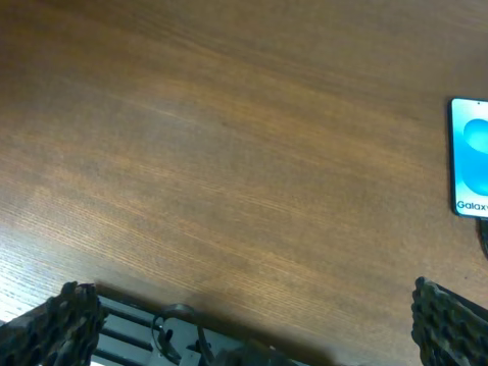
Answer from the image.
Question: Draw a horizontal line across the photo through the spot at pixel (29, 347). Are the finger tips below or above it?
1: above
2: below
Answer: 1

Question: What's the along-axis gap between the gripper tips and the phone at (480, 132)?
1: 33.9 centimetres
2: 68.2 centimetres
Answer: 1

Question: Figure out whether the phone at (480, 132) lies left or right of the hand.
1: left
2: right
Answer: 2

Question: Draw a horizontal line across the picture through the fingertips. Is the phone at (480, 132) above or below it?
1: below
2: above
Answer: 2

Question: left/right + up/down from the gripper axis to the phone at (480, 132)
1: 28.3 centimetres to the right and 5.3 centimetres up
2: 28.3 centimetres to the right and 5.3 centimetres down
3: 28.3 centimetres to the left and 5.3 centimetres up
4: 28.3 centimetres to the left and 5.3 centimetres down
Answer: 2

